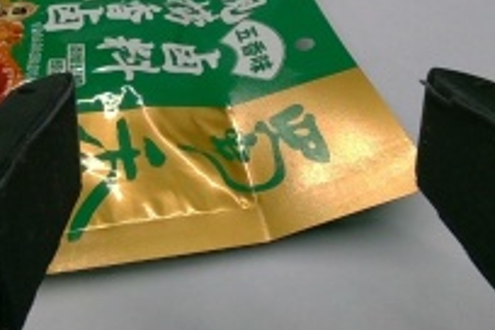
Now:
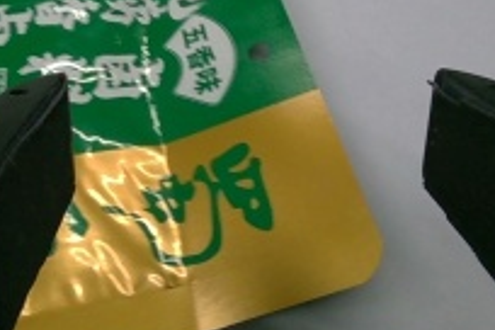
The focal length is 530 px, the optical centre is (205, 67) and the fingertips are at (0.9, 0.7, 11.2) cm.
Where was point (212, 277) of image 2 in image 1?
[277, 199]
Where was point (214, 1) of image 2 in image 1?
[262, 10]
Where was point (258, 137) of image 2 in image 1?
[310, 100]
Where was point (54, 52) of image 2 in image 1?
[126, 36]
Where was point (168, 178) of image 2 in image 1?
[232, 130]
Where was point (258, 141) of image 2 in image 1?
[310, 103]
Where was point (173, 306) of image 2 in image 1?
[245, 220]
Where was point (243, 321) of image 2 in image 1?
[309, 227]
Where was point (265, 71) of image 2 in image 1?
[311, 57]
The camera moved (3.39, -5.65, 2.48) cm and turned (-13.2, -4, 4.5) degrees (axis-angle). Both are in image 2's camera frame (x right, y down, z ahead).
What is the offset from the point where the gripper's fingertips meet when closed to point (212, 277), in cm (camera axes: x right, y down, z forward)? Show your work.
Same point in image 1: (277, 199)
Lens distortion: small
Without the rotation = (277, 199) rotated by (13.2, 4, -4.5) degrees = (318, 68)
Disparity in y = 68 - 277 = -209 px
Pixels from centre = 68 - 67 = 1 px
Depth = (focal length × move down - pixels from centre × move ahead) / disparity = (530 × (-5.65) - 1 × 2.48) / (-209) = (-2994.5 - 2.48) / (-209) = -2996.98 / (-209) = 14.3 cm
Right of the camera = (x - centre x) × depth / focal length = (212 - 205) × 14.3 / 530 = 0.2 cm
Down from the camera = (y - centre y) × depth / focal length = (277 - 67) × 14.3 / 530 = 5.7 cm
From the fingertips = (right, down, depth) - fingertips = (0.2, 5.7, 14.3) - (0.9, 0.7, 11.2) = (-0.7, 5.0, 3.1) cm
Between the fingers? no
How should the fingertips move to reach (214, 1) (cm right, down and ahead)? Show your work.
Same point in image 1: (262, 10)
Lens distortion: small
Without the rotation = (262, 10) rotated by (13.2, 4, -4.5) degrees = (294, -126)
Disparity in y = -126 - 1 = -127 px
Pixels from centre = -126 - 67 = -193 px
Depth = (focal length × move down - pixels from centre × move ahead) / disparity = (530 × (-5.65) - (-193) × 2.48) / (-127) = (-2994.5 - (-478.64)) / (-127) = -2515.86 / (-127) = 19.8 cm
Right of the camera = (x - centre x) × depth / focal length = (214 - 205) × 19.8 / 530 = 0.3 cm
Down from the camera = (y - centre y) × depth / focal length = (1 - 67) × 19.8 / 530 = -2.5 cm
From the fingertips = (right, down, depth) - fingertips = (0.3, -2.5, 19.8) - (0.9, 0.7, 11.2) = (-0.6, -3.2, 8.6) cm
Between the fingers? no
